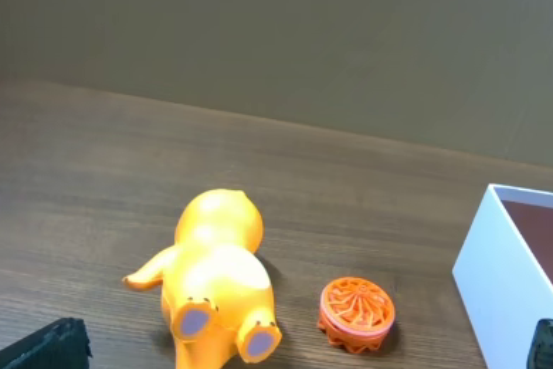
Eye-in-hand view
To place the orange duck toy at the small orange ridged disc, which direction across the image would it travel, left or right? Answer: right
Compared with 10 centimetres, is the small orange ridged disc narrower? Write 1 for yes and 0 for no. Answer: 1
